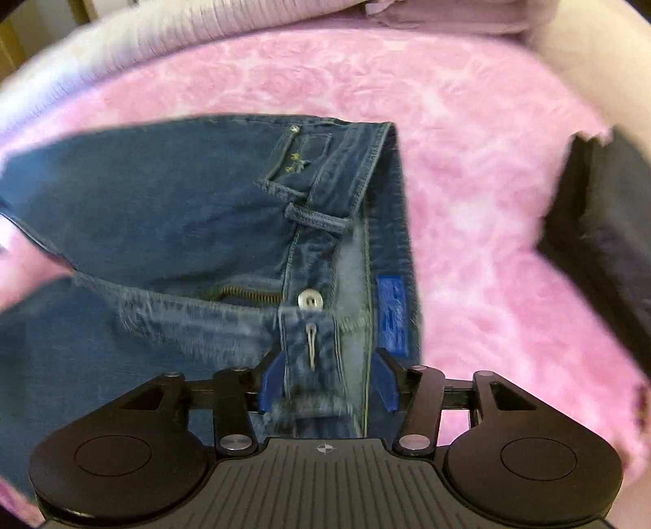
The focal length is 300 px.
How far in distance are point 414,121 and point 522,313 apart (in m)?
0.258

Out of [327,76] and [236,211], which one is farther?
[327,76]

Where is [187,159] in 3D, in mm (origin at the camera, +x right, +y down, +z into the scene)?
(-141, -132, 283)

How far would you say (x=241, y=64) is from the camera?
0.383m

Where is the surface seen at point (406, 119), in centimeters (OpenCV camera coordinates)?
(11.1, -20.2, 32.1)

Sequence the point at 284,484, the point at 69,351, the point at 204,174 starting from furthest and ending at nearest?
1. the point at 204,174
2. the point at 69,351
3. the point at 284,484

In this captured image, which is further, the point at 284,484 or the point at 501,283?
the point at 501,283

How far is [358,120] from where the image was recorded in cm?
31.7

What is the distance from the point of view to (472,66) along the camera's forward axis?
0.404m

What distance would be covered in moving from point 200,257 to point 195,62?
42.6 cm

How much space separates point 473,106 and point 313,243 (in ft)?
1.145

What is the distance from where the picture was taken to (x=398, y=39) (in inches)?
16.61

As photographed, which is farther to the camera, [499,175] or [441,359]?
[499,175]

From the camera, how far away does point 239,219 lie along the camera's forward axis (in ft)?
0.806

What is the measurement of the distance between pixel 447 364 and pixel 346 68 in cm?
43.0

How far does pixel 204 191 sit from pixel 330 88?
236mm

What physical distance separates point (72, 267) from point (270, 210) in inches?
8.83

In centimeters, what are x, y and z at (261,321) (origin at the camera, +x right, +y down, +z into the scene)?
(-3.7, 2.7, 19.7)

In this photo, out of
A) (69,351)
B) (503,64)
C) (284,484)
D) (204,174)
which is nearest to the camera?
(284,484)

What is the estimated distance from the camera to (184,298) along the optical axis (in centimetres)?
20.5

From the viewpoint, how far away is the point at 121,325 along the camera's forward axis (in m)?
0.209

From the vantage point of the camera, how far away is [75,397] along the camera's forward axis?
0.583 ft

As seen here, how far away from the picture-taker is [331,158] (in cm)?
26.7
